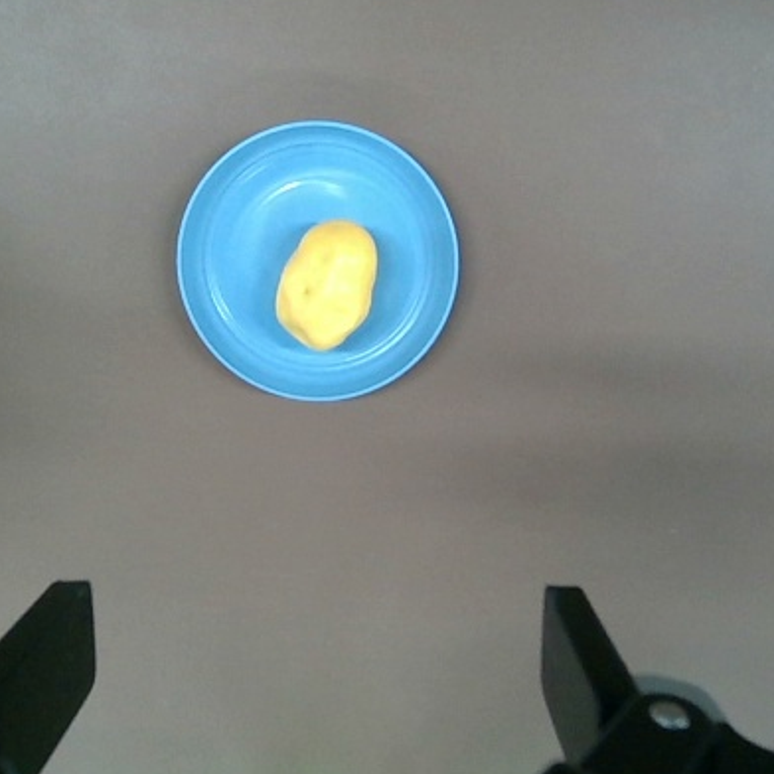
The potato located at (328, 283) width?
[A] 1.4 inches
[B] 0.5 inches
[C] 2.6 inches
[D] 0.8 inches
C
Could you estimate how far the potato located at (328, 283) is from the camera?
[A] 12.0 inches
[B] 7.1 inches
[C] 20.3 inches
C
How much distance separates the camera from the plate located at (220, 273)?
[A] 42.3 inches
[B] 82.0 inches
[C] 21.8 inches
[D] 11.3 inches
C
